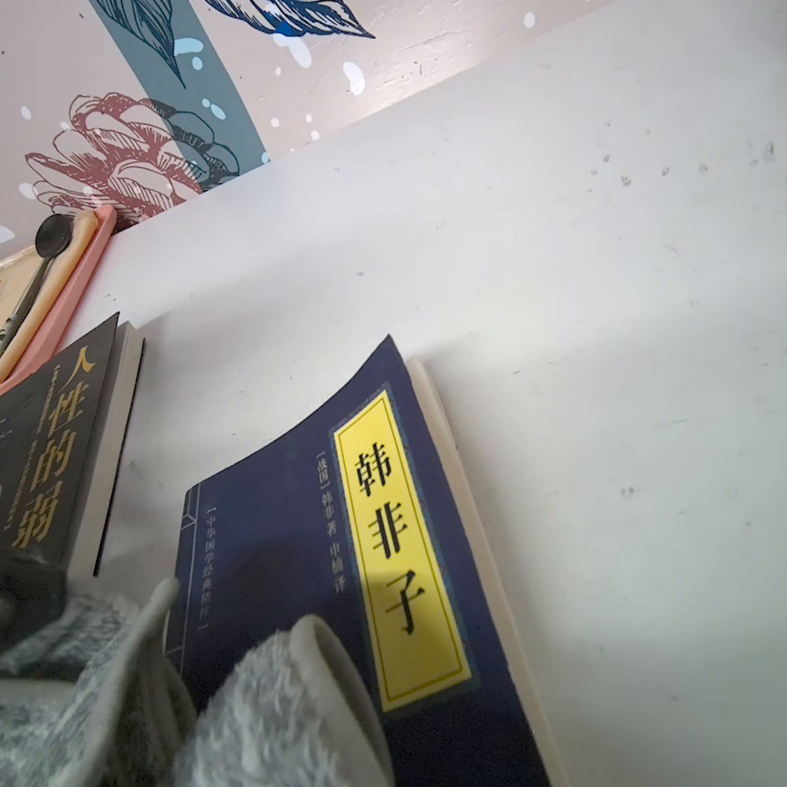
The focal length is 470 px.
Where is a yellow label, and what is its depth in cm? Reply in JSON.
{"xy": [411, 619], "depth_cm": 11.8}
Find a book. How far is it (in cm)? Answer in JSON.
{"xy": [337, 526], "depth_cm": 14.4}
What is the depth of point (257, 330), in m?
0.248
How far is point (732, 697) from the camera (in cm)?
11.0
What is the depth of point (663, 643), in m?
0.118
